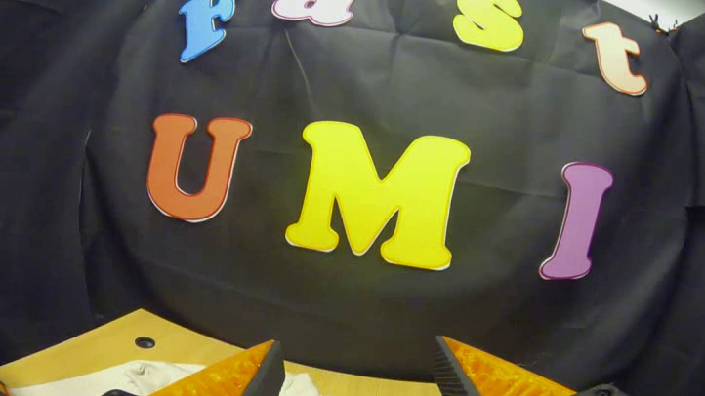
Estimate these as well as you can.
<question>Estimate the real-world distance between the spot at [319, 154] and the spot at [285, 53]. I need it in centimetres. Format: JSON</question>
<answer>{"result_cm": 32.7}</answer>
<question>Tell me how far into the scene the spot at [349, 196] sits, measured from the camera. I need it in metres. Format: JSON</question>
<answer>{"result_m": 0.664}</answer>
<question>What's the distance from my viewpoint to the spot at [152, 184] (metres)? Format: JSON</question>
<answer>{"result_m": 0.733}</answer>
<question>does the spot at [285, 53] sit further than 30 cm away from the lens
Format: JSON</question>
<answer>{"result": true}</answer>
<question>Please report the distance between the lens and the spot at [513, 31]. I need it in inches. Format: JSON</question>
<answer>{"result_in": 25.2}</answer>
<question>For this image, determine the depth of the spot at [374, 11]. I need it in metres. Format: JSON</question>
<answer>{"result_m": 0.695}</answer>
